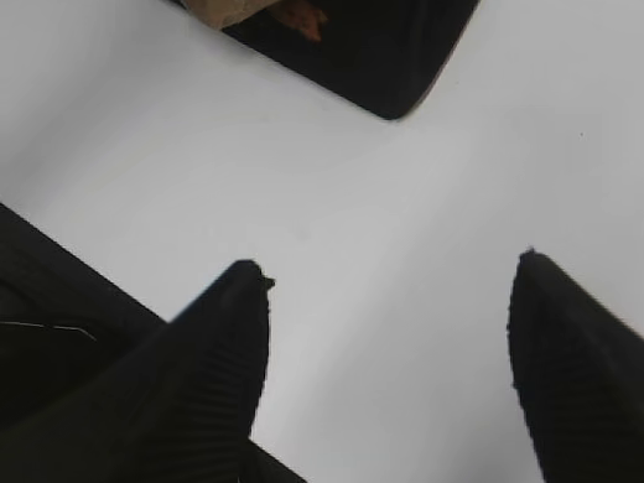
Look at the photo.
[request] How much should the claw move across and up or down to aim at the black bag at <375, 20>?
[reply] Just 0.5 cm left and 1.8 cm up.
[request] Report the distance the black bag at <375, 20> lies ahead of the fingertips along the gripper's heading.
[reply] 22.6 cm more.
